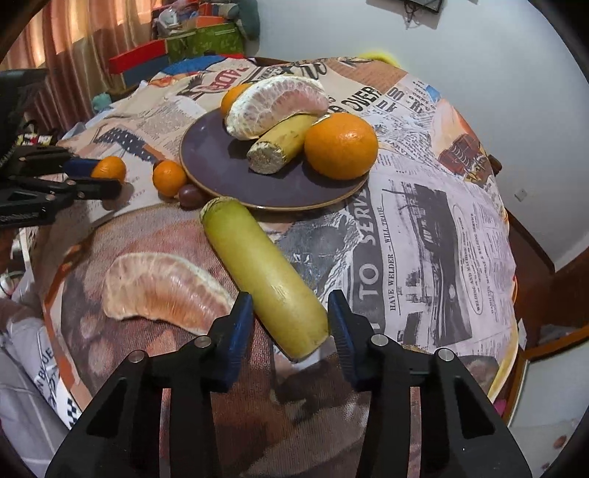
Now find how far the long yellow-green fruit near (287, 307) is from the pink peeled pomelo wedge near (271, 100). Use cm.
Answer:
18.6
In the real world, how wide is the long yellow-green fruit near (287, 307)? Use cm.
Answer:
3.2
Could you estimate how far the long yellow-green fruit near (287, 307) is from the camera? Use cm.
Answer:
11.7
